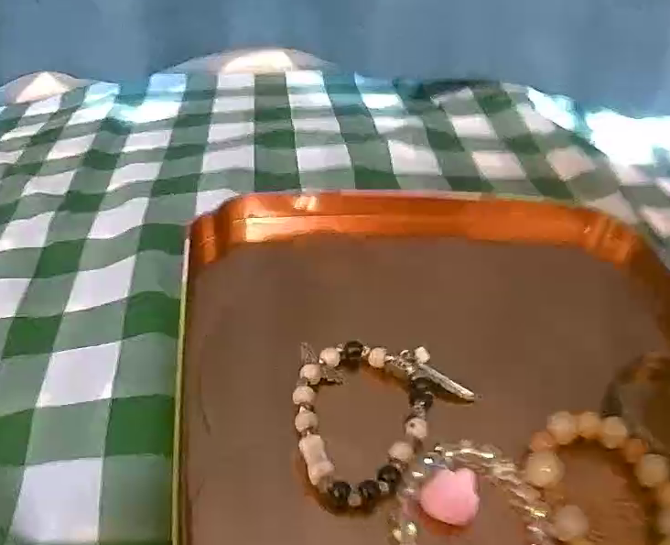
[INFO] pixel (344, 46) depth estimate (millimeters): 433
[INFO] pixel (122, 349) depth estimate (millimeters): 217
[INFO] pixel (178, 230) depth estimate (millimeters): 284
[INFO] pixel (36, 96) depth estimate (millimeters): 468
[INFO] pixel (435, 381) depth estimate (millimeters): 214
